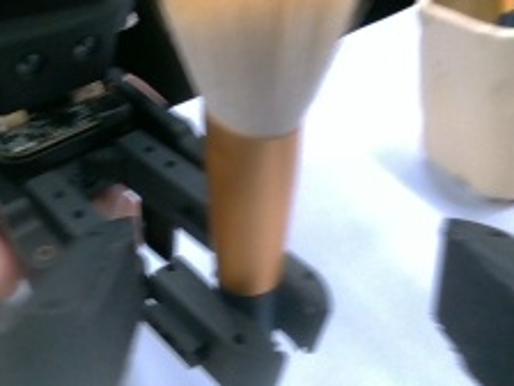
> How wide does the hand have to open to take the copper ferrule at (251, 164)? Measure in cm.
Around 1.8 cm across.
